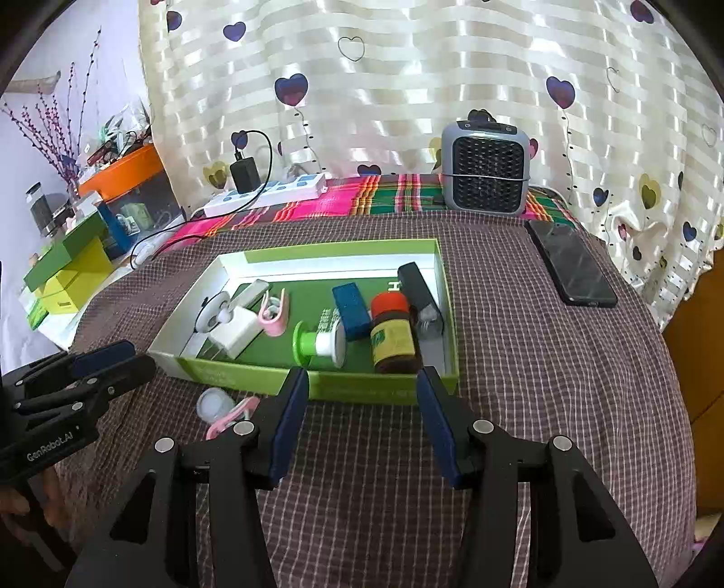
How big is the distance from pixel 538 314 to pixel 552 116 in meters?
0.414

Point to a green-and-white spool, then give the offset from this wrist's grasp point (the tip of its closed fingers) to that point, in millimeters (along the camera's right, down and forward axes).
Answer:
[317, 344], offset (-30, -9, 56)

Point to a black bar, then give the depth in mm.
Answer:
[419,294], 203 mm

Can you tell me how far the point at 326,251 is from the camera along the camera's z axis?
268mm

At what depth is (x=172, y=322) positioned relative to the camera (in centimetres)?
21.5

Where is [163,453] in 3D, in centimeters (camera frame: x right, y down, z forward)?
(-5.7, 4.4, 5.6)

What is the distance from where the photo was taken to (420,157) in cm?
46.6

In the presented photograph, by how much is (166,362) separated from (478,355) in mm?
248

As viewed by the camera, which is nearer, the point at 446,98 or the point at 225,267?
the point at 225,267

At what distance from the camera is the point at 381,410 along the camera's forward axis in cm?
17.1

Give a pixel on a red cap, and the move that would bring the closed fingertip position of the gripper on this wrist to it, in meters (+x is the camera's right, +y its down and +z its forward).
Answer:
(389, 304), offset (0.019, -0.036, 0.059)

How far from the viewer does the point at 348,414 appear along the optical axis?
0.171 meters

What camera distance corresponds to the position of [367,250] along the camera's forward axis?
0.262 m

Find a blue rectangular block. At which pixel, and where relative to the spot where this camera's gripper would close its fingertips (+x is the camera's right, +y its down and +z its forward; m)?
(351, 310), offset (-0.008, -0.031, 0.089)

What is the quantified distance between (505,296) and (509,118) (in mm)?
369

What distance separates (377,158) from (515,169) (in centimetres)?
28.4

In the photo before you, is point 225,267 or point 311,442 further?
point 225,267

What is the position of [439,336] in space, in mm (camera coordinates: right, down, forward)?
(60, 25, 203)

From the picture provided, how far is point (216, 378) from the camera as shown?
184mm

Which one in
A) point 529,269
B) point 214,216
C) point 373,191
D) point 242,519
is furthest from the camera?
point 214,216

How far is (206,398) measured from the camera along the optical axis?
172mm
